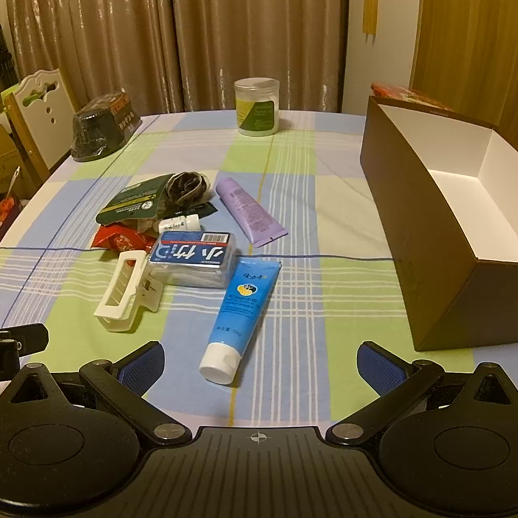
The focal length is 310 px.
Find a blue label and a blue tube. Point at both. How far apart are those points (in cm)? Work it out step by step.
Blue label: pixel (174, 247), depth ≈ 29.8 cm
Blue tube: pixel (253, 280), depth ≈ 29.1 cm
Difference across the image ≈ 8.6 cm
Depth difference = 29.8 - 29.1 = 0.7 cm
Total distance = √(difference across the image² + depth difference²) = √(8.6² + 0.7²) = 8.6 cm
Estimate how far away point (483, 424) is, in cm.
4.9
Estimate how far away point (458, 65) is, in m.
0.487
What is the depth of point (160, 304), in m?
0.285
